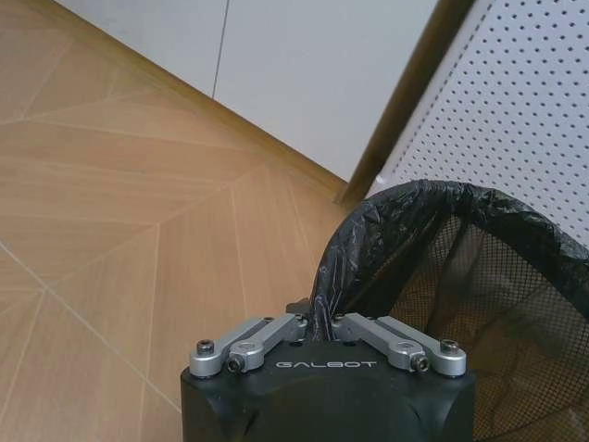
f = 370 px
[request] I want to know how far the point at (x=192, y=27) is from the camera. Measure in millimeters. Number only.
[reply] 780
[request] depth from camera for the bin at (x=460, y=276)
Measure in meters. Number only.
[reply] 0.256
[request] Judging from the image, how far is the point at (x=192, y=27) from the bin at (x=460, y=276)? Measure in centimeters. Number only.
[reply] 77.0
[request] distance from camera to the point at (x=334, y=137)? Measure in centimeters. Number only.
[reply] 74.5
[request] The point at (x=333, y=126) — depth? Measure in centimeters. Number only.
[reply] 73.4
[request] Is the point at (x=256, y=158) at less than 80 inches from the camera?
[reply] Yes
